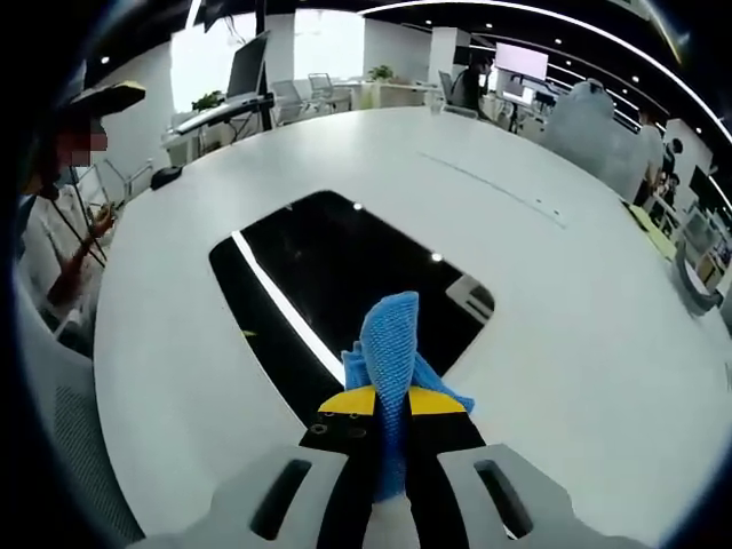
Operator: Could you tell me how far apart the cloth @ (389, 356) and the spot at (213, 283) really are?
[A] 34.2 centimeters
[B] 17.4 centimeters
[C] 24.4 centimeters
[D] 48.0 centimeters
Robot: [B]
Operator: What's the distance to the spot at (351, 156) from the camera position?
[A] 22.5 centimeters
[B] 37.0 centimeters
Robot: [B]
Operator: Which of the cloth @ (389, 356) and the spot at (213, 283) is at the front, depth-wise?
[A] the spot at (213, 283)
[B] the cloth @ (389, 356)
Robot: [B]
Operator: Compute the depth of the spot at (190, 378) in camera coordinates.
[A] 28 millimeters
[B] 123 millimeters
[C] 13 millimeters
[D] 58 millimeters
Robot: [B]
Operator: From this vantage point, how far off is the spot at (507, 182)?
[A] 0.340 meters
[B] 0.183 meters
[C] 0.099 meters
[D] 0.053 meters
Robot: [A]
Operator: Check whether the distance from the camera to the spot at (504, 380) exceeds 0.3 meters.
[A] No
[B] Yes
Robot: [A]
